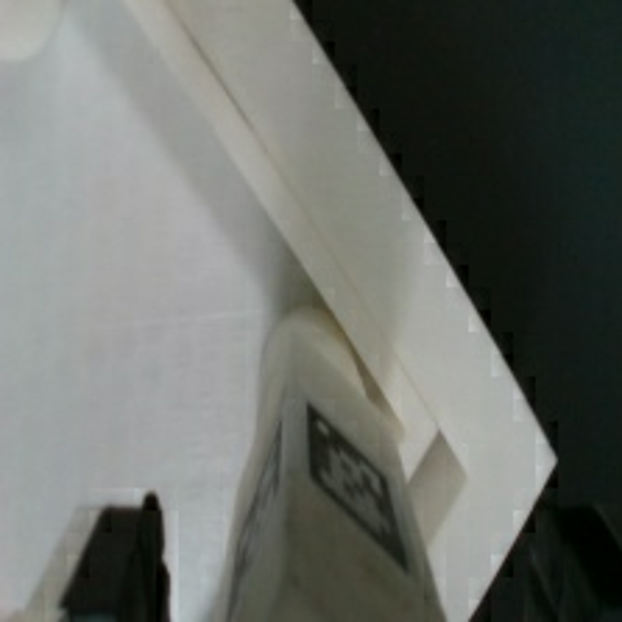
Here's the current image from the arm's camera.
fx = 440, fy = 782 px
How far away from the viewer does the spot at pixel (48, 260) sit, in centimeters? I'd estimate 14.0 centimeters.
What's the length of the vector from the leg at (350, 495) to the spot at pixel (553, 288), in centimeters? Around 11.0 centimeters.
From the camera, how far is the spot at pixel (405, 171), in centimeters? 14.5 centimeters, roughly.
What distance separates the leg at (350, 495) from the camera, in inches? The depth is 3.1 inches.
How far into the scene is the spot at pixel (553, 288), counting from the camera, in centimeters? I'd say 15.4 centimeters.
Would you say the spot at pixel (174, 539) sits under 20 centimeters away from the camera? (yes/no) Yes.
